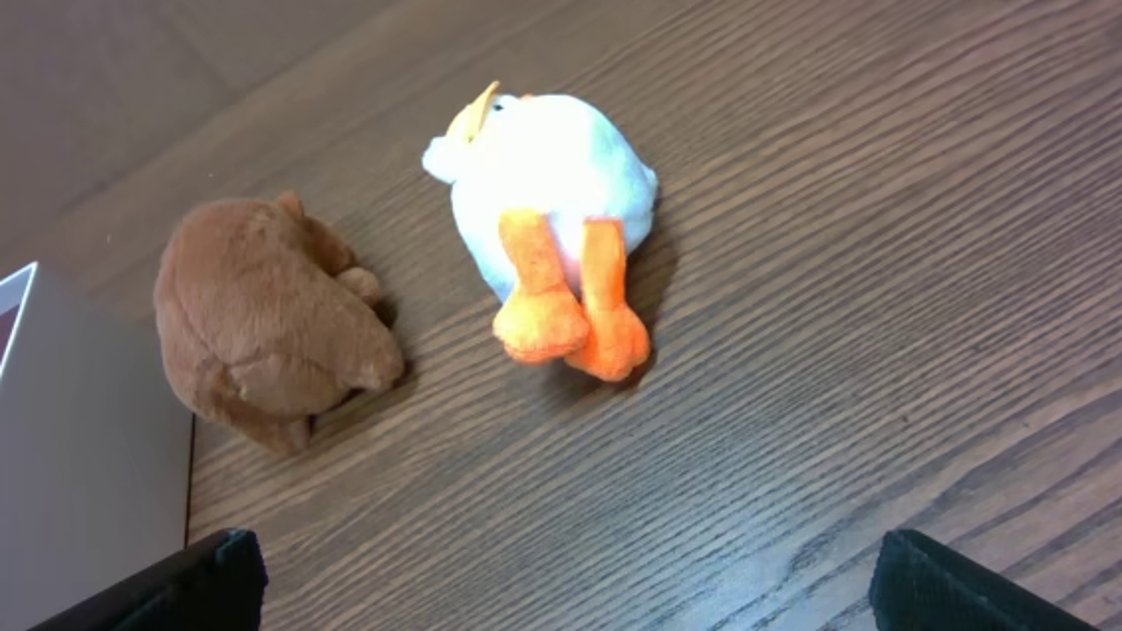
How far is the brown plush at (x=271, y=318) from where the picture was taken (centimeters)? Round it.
24 cm
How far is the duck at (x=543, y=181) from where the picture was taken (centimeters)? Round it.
23 cm
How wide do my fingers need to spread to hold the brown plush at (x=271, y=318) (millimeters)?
102 mm
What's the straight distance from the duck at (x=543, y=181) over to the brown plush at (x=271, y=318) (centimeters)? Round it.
11 cm
